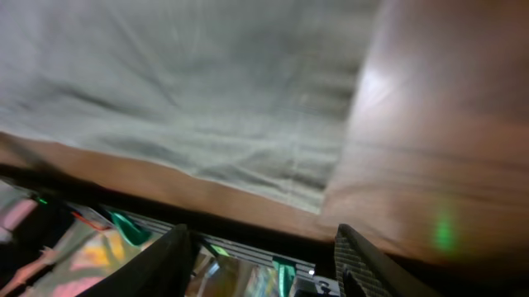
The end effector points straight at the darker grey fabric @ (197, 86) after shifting 3.5 cm left and 4.1 cm up.
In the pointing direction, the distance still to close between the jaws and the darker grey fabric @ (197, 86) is 7.2 cm.
